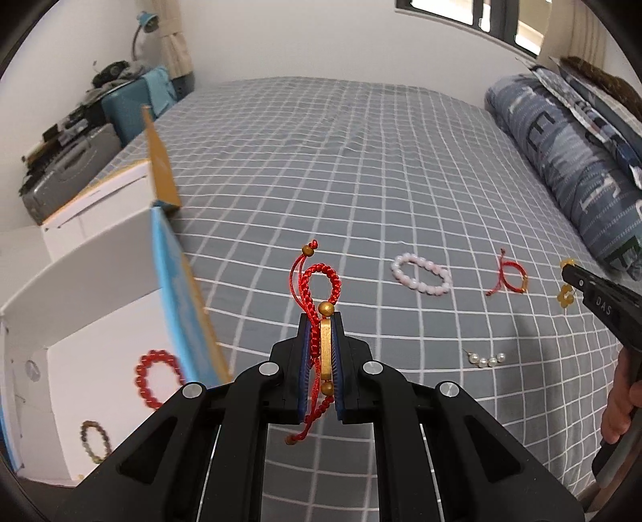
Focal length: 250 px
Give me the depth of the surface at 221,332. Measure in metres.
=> 0.256 metres from the camera.
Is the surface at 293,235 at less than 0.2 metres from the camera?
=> no
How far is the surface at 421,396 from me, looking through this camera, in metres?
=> The camera is 0.066 metres from the surface at 421,396.
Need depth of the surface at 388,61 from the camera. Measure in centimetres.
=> 75.1 centimetres, roughly.
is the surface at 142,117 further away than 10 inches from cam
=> yes
